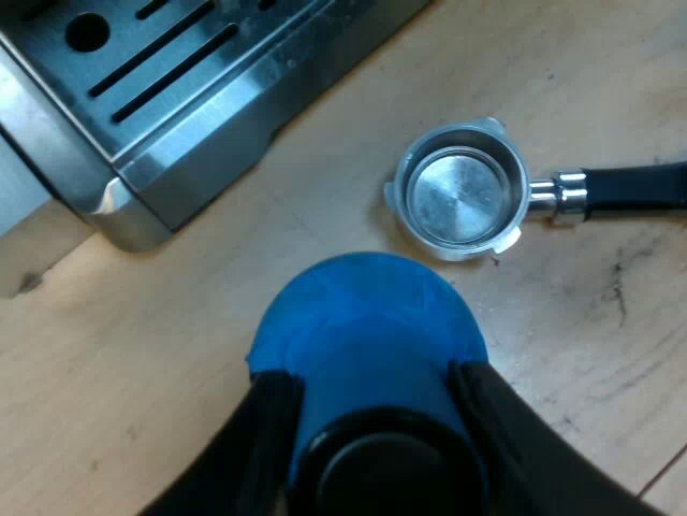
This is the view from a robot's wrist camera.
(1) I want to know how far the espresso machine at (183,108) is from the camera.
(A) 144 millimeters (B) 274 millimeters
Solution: (B) 274 millimeters
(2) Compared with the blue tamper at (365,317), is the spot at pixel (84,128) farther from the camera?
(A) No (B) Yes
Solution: (B) Yes
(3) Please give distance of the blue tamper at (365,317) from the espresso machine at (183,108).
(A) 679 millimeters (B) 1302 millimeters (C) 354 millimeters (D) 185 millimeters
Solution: (D) 185 millimeters
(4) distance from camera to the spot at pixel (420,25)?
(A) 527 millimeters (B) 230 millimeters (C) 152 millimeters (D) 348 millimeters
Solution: (D) 348 millimeters
